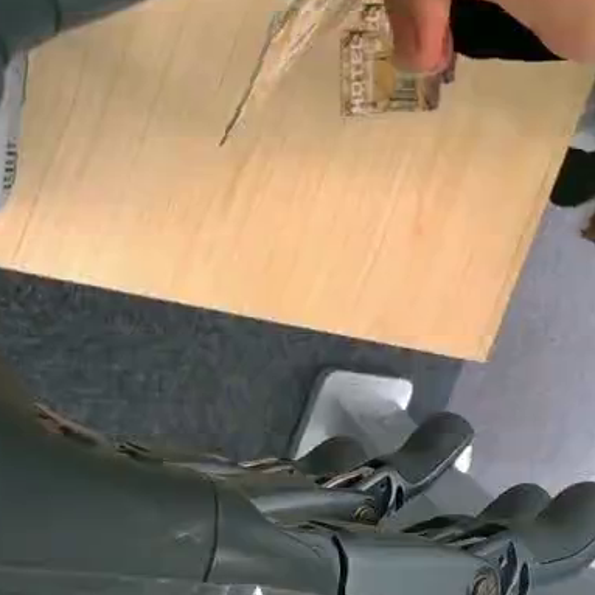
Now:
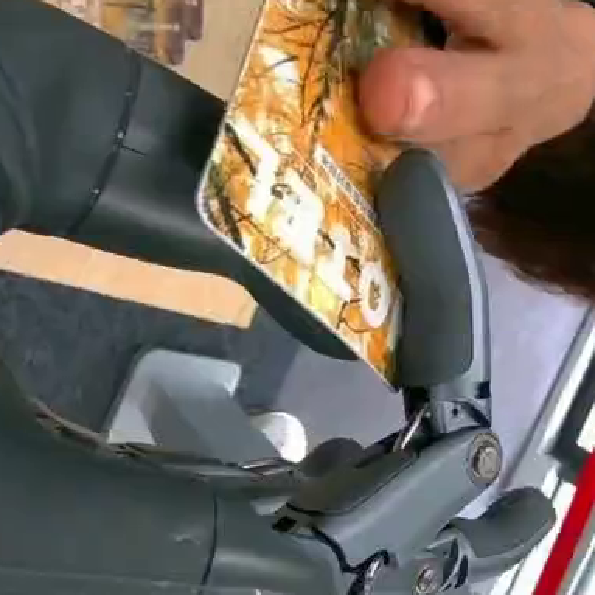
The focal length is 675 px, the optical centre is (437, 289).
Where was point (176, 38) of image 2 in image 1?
[435, 85]
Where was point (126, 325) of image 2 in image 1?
[308, 349]
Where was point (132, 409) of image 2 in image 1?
[317, 424]
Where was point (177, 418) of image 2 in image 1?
[360, 436]
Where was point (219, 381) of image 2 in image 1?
[393, 397]
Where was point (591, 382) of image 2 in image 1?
out of view
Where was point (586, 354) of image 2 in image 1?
out of view
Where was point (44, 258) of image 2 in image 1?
[325, 313]
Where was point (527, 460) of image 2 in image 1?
out of view
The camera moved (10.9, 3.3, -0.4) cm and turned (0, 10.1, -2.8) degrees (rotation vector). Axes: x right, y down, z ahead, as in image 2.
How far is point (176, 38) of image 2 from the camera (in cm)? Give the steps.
Match in image 1: (435, 85)
Lens distortion: small
With the camera's turn undone = (435, 85) rotated by (0, -10.1, 2.8) degrees = (325, 79)
Shift in x = 325 − 176 = 149 px
Pixels from centre = 325 − 437 = -112 px
Depth = (focal length × move right − pixels from centre × move ahead) / shift = (675 × 10.9 − (-112) × (-0.4)) / 149 = (7357.5 − 44.8) / 149 = 7312.7 / 149 = 49.1 cm
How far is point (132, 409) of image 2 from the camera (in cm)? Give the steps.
Match in image 1: (317, 424)
Lens distortion: small
With the camera's turn undone = (317, 424) rotated by (0, -10.1, 2.8) degrees = (182, 421)
Shift in x = 182 − 132 = 50 px
Pixels from centre = 182 − 437 = -255 px
Depth = (focal length × move right − pixels from centre × move ahead) / shift = (675 × 10.9 − (-255) × (-0.4)) / 50 = (7357.5 − 102) / 50 = 7255.5 / 50 = 145.1 cm
